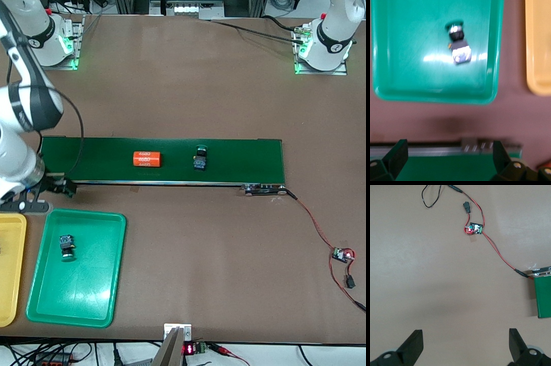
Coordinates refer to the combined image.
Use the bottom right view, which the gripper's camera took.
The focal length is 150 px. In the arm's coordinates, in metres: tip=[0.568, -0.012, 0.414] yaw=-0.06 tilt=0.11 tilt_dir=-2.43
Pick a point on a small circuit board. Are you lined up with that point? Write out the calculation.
Small circuit board: at (475, 228)
Spot straight below the gripper: (481, 275)
Gap right in the image: about -0.020 m
Gap up in the image: about 0.176 m
Image right, in the arm's axes = (cos(yaw), sin(yaw)) = (cos(-0.06), sin(-0.06)) = (0.998, -0.060)
Image up, in the arm's axes = (-sin(yaw), cos(yaw)) = (0.060, 0.998)
Move = gap right * image right + gap up * image up = -0.020 * (0.998, -0.060) + 0.176 * (0.060, 0.998) = (-0.009, 0.177) m
Goal = tip + move = (0.568, -0.012) + (-0.009, 0.177) = (0.559, 0.165) m
Distance to move = sqrt((-0.009)^2 + 0.177^2) = 0.177 m
Lined up (within 0.02 m)? 0.177 >= 0.02, so no
